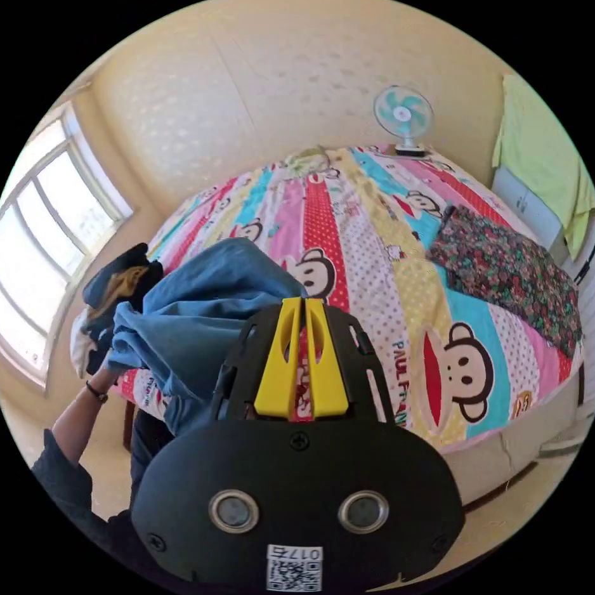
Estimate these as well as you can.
For this image, determine the depth of pixel (172, 239). In m, please. Tell me briefly.
Approximately 0.863 m.
Identify the one closer to the camera: pixel (245, 203) or pixel (288, 219). Answer in a sentence.
Pixel (288, 219) is nearer the lens.
Answer this for the image: pixel (402, 283) closer to the camera than pixel (151, 214)? Yes or no?
Yes.
What's the camera's distance to pixel (368, 307), in m? Answer in a sentence.
It's roughly 0.329 m from the lens.
How far back from the lens is pixel (346, 184), in m? Tell me briefly.
0.639 m, roughly.
In three-dimensional space, how far apart are pixel (172, 239) and pixel (402, 283), in m? Tell me briefly.
~1.135 m
